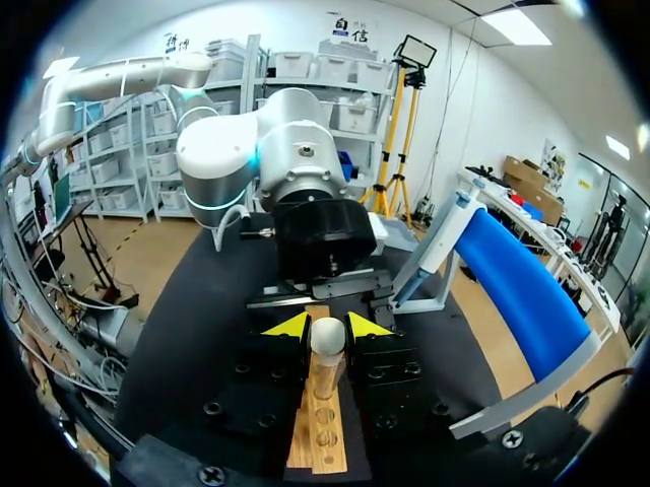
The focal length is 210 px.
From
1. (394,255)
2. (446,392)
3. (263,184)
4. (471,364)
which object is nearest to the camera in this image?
(263,184)

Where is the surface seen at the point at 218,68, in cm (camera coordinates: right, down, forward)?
(-90.4, -138.0, 116.3)

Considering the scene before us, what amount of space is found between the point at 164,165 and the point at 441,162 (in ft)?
10.10

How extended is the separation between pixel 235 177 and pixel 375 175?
6.774 feet

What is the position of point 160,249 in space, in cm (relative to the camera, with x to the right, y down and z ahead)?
(-156.6, 11.1, 153.9)

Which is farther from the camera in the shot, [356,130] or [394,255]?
[356,130]

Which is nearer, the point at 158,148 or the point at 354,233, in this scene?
the point at 354,233

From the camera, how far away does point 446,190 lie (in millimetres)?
2464

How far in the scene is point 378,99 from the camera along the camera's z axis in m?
1.76

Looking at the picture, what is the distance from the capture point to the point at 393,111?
1382mm

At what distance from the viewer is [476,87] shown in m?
1.70

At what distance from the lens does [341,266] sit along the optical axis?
15.0 centimetres

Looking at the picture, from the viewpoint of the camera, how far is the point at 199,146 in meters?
0.19

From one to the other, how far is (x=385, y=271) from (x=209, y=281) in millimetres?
401

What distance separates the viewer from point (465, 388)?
25.5 cm

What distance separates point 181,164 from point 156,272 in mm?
1690

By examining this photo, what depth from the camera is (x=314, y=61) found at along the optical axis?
130.1 cm

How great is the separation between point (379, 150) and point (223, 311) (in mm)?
2130

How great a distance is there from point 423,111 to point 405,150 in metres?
0.71

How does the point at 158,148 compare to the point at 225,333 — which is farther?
the point at 158,148

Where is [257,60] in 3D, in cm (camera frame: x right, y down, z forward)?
(-57.2, -140.6, 119.6)

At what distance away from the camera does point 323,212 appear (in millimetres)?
128

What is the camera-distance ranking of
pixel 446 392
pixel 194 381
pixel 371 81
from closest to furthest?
pixel 194 381 < pixel 446 392 < pixel 371 81
